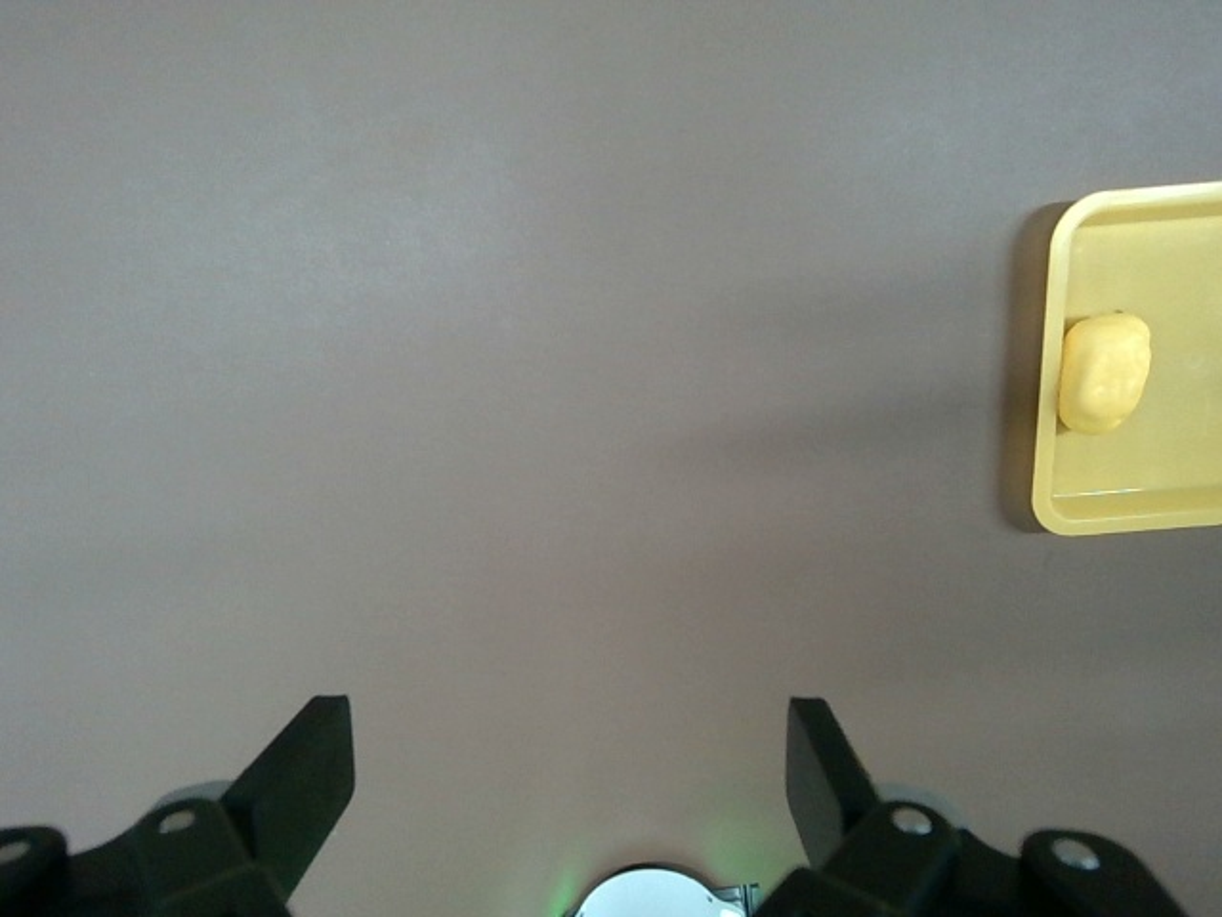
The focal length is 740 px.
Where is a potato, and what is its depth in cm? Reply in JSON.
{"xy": [1102, 369], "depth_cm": 54.2}
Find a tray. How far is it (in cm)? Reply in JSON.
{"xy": [1146, 507], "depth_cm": 60.1}
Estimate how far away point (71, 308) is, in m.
0.574
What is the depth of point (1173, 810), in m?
0.680
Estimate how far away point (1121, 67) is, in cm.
52.1
